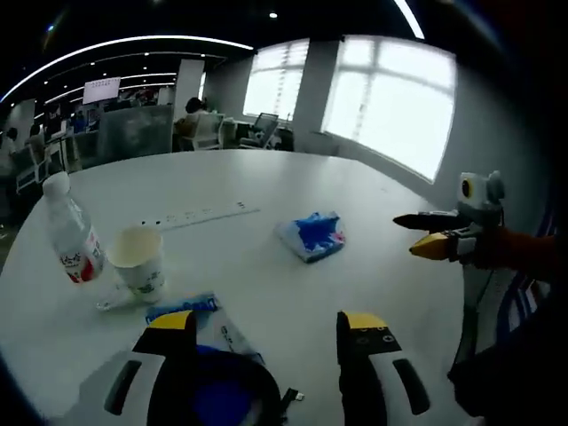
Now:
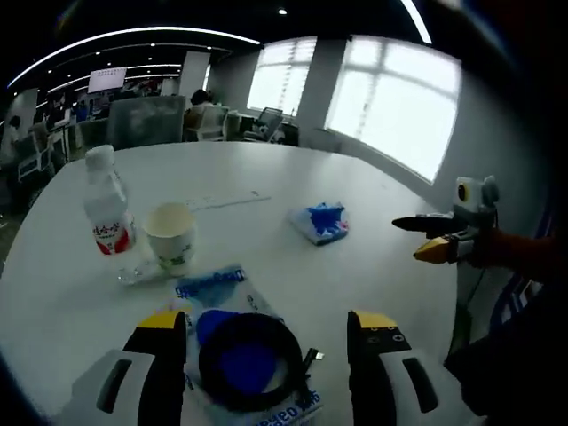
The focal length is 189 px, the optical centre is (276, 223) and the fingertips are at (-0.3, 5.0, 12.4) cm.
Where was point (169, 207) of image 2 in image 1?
[135, 231]
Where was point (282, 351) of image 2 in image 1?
[256, 389]
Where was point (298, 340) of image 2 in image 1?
[276, 378]
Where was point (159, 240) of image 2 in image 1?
[121, 269]
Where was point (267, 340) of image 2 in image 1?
[240, 377]
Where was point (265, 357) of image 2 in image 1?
[239, 397]
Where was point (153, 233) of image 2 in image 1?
[114, 263]
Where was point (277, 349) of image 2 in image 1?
[252, 390]
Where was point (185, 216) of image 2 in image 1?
[151, 241]
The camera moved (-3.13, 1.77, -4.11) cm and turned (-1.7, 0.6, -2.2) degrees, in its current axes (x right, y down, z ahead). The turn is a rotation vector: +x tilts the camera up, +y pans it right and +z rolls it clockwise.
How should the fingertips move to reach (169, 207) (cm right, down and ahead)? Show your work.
In image 1: (135, 231)
Lens distortion: too large to triangulate
Depth by eye ~ 23.1 cm
Right of the camera ~ -14.8 cm
Down from the camera ~ -2.3 cm
From the fingertips = (right, down, depth) - fingertips = (-14.8, -2.3, 23.1) - (-0.3, 5.0, 12.4) = (-14.5, -7.3, 10.7) cm
Between the fingers? no
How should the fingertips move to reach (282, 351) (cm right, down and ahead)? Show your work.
In image 1: (256, 389)
Lens distortion: too large to triangulate
Depth by eye ~ 17.9 cm
Right of the camera ~ 0.7 cm
Down from the camera ~ 14.4 cm
From the fingertips = (right, down, depth) - fingertips = (0.7, 14.4, 17.9) - (-0.3, 5.0, 12.4) = (1.0, 9.4, 5.5) cm
Between the fingers? no
